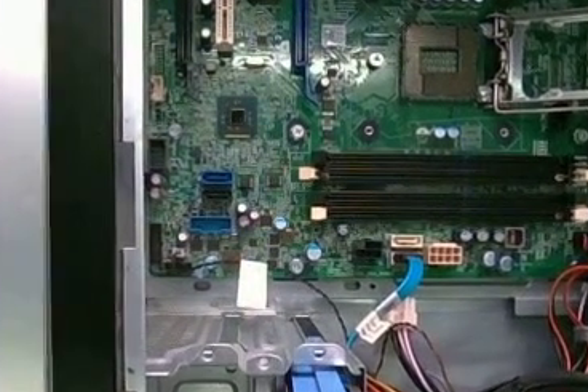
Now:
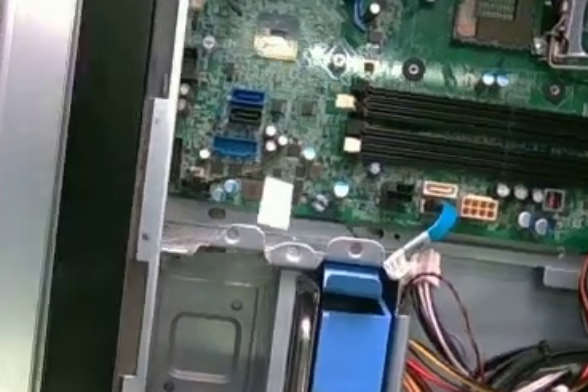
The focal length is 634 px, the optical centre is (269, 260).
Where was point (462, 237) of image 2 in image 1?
[434, 280]
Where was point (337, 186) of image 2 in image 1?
[310, 250]
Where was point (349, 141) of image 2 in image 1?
[315, 211]
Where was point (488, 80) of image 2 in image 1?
[439, 132]
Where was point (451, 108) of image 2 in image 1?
[408, 163]
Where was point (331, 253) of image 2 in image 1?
[297, 359]
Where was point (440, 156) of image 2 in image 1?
[403, 209]
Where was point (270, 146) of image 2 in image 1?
[243, 221]
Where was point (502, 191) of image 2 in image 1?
[465, 236]
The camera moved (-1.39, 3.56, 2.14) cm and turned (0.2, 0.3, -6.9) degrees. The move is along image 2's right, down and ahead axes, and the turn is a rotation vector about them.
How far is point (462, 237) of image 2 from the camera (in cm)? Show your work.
Same point in image 1: (434, 280)
Lens distortion: small
Without the rotation = (434, 280) rotated by (-0.2, -0.3, 6.9) degrees = (427, 302)
Shift in y = 302 - 237 = 65 px
Pixels from centre = 302 - 260 = 42 px
Depth = (focal length * move down - pixels from centre * move ahead) / shift = (634 * 3.56 - 42 * 2.14) / 65 = (2257.04 - 89.88) / 65 = 2167.16 / 65 = 33.3 cm
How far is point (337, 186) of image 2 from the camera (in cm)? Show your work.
Same point in image 1: (310, 250)
Lens distortion: small
Without the rotation = (310, 250) rotated by (-0.2, -0.3, 6.9) degrees = (307, 257)
Shift in y = 257 - 186 = 71 px
Pixels from centre = 257 - 260 = -3 px
Depth = (focal length * move down - pixels from centre * move ahead) / shift = (634 * 3.56 - (-3) * 2.14) / 71 = (2257.04 - (-6.42)) / 71 = 2263.46 / 71 = 31.9 cm
